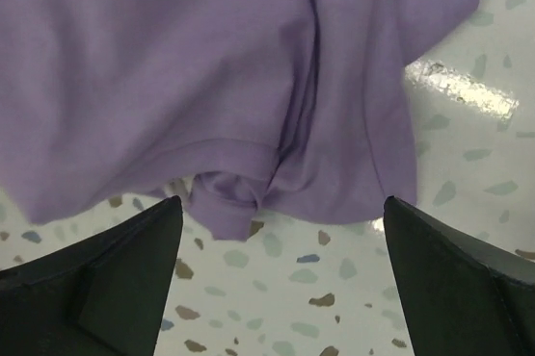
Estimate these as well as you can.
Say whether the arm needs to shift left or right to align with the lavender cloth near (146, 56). left
